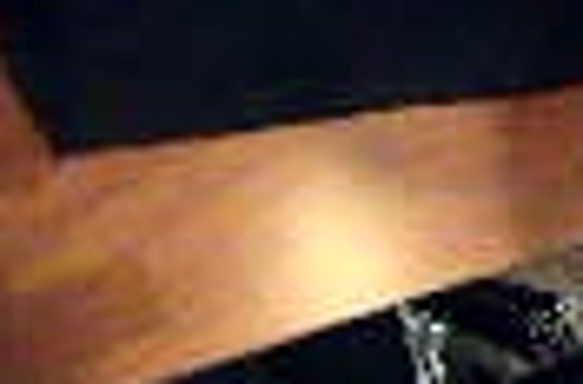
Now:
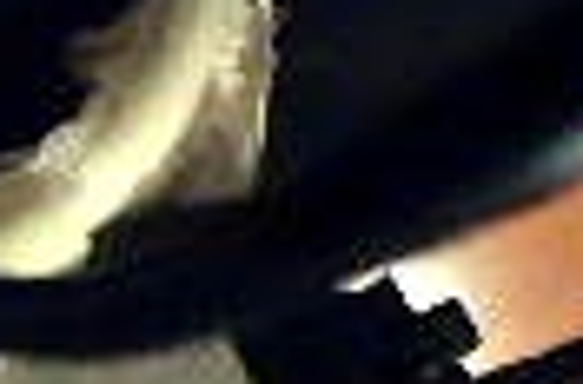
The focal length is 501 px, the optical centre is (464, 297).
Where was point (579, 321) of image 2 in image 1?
[441, 254]
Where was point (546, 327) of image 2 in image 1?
[388, 259]
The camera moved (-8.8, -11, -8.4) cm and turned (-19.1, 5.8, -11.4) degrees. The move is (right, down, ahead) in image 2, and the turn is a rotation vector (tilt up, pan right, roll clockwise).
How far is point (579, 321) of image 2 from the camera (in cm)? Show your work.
Match in image 1: (441, 254)
Lens distortion: small
Without the rotation = (441, 254) rotated by (19.1, -5.8, 11.4) degrees = (413, 64)
Shift in y = 64 - 321 = -257 px
Pixels from centre = 64 - 297 = -233 px
Depth = (focal length * move down - pixels from centre * move ahead) / shift = (501 * (-11) - (-233) * (-8.4)) / (-257) = (-5511 - 1957.2) / (-257) = -7468.2 / (-257) = 29.1 cm
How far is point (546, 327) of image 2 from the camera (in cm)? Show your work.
Match in image 1: (388, 259)
Lens distortion: small
Without the rotation = (388, 259) rotated by (19.1, -5.8, 11.4) degrees = (353, 56)
Shift in y = 56 - 327 = -271 px
Pixels from centre = 56 - 297 = -241 px
Depth = (focal length * move down - pixels from centre * move ahead) / shift = (501 * (-11) - (-241) * (-8.4)) / (-271) = (-5511 - 2024.4) / (-271) = -7535.4 / (-271) = 27.8 cm
